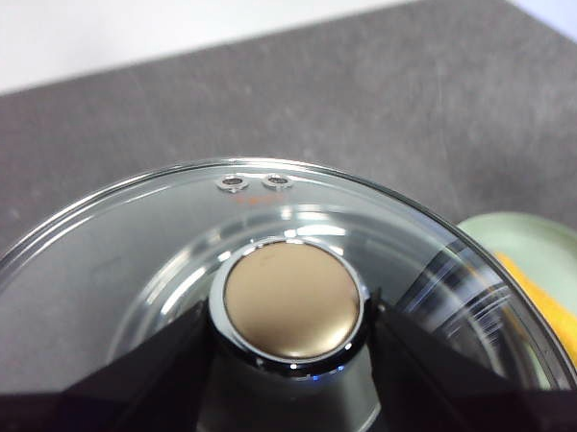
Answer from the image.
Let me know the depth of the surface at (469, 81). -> Roughly 68.9 centimetres from the viewpoint.
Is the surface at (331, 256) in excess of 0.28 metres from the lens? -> no
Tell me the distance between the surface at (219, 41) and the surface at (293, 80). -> Just about 15.0 centimetres.
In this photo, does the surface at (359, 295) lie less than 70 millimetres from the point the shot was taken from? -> no
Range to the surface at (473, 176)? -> Roughly 55.2 centimetres from the viewpoint.
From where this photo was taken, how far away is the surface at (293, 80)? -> The camera is 67.1 centimetres from the surface at (293, 80).
